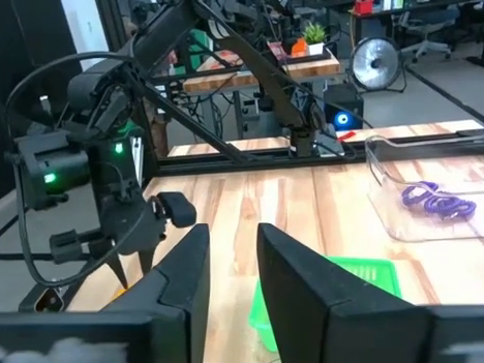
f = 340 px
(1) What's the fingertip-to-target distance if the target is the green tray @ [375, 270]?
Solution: ~35.1 cm
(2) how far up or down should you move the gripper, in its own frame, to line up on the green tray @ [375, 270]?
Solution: 17.8 cm down
